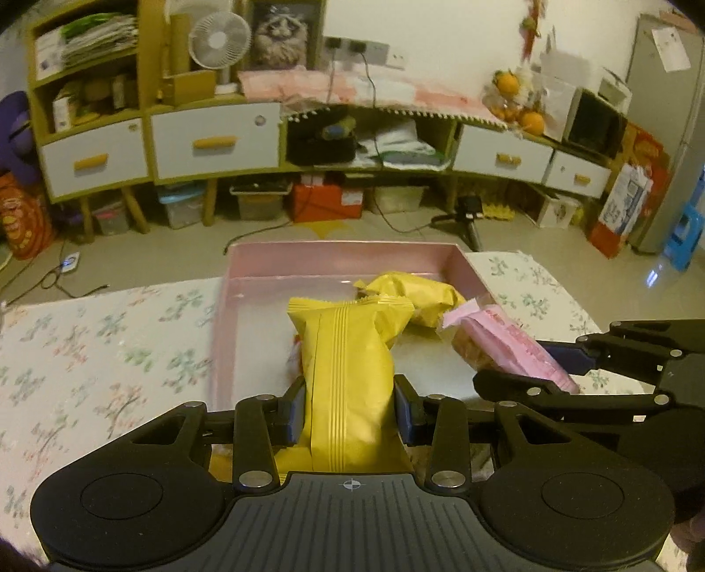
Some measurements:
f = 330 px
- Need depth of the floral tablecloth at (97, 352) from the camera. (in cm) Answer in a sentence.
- The distance between the lens and the floral tablecloth at (97, 352) is 25.0 cm.
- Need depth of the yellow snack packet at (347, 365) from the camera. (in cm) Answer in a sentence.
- The distance between the lens and the yellow snack packet at (347, 365) is 14.0 cm.
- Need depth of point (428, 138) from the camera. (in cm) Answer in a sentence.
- The distance between the lens and point (428, 138) is 102.2 cm.
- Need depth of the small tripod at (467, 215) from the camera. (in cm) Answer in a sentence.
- The distance between the lens and the small tripod at (467, 215) is 102.2 cm.
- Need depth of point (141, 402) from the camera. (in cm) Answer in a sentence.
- The distance between the lens and point (141, 402) is 22.8 cm.
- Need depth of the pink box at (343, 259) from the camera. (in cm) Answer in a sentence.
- The distance between the lens and the pink box at (343, 259) is 35.8 cm.
